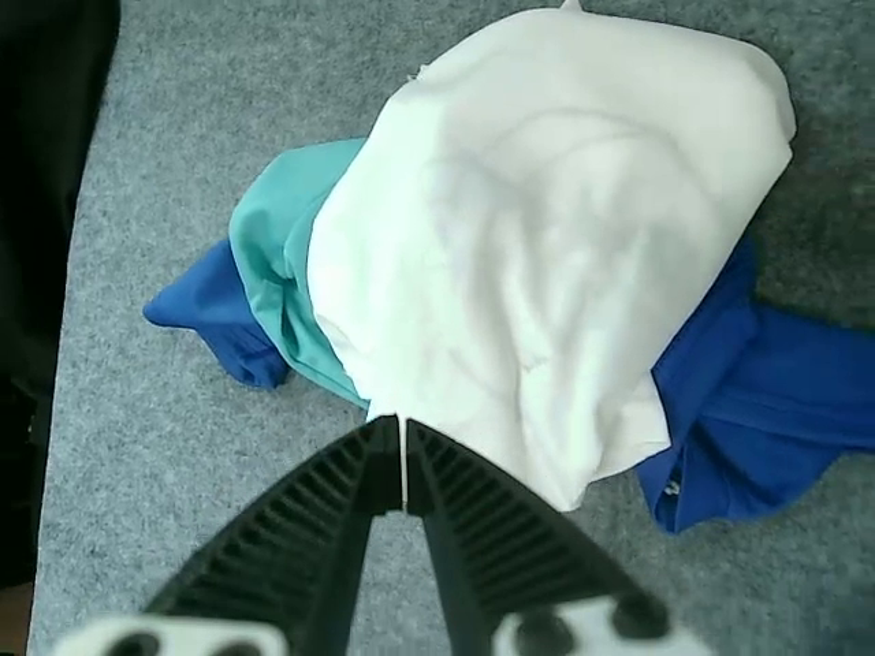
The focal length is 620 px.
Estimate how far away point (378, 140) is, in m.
0.28
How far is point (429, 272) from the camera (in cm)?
24.3
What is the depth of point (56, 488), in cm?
41.9
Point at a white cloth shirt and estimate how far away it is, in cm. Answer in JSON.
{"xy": [548, 197], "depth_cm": 24.7}
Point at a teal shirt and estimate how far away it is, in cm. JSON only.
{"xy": [275, 215], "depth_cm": 29.6}
